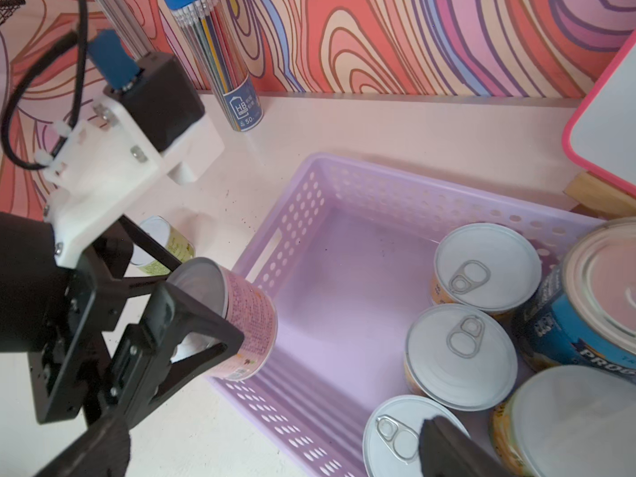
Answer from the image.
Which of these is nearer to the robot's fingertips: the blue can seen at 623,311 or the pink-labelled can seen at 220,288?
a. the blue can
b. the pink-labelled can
b. the pink-labelled can
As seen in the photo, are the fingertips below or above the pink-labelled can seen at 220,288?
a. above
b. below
b. below
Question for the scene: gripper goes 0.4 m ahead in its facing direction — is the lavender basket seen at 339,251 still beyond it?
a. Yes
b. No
b. No
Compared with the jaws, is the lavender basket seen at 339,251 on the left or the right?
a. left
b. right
b. right
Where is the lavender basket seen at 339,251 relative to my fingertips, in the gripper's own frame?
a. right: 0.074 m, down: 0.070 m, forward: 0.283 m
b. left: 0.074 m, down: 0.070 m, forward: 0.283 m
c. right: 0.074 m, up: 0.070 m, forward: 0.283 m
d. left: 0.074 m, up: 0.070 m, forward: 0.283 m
a. right: 0.074 m, down: 0.070 m, forward: 0.283 m
